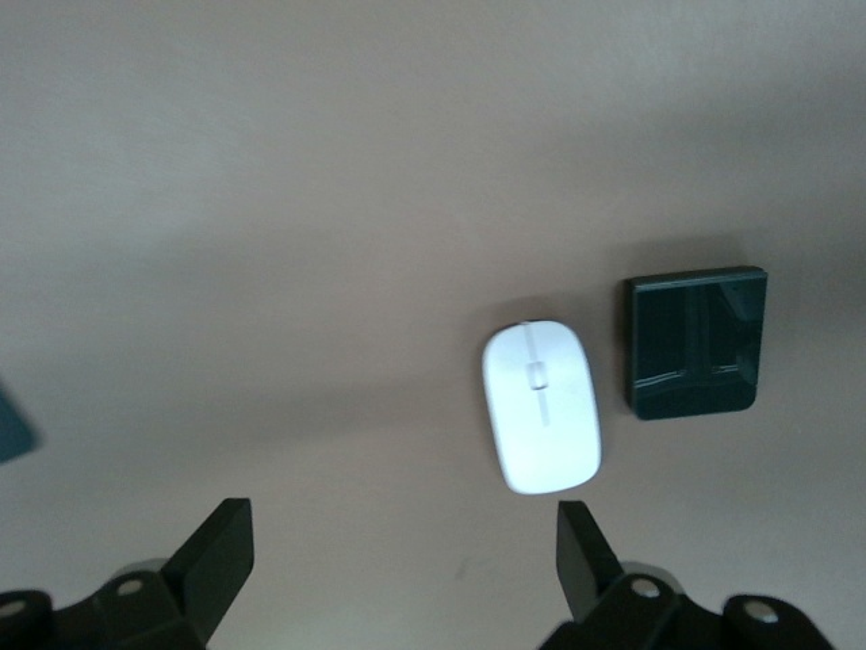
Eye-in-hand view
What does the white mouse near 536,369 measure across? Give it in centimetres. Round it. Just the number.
6
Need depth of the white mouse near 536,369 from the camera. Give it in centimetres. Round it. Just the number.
29
